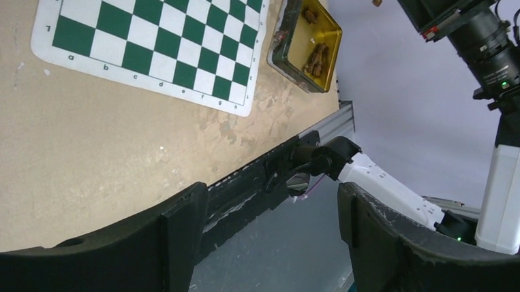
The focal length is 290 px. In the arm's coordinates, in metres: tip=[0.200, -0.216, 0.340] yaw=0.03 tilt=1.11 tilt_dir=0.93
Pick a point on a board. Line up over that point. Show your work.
Board: at (160, 31)
Where the gripper would land: (71, 148)
Gap right in the picture ≈ 0.109 m
Gap up in the picture ≈ 0.166 m
Picture right, in the arm's axes = (cos(yaw), sin(yaw)) = (cos(0.03), sin(0.03)) = (1.000, 0.030)
Picture up, in the arm's axes = (-sin(yaw), cos(yaw)) = (-0.030, 1.000)
Move = gap right * picture right + gap up * picture up = 0.109 * (1.000, 0.030) + 0.166 * (-0.030, 1.000) = (0.104, 0.169) m
New position = tip + move = (0.200, -0.216) + (0.104, 0.169) = (0.304, -0.047) m
Length of the move = sqrt(0.104^2 + 0.169^2) = 0.198 m
Lined up to begin with (within 0.02 m)? 0.198 >= 0.02, so no
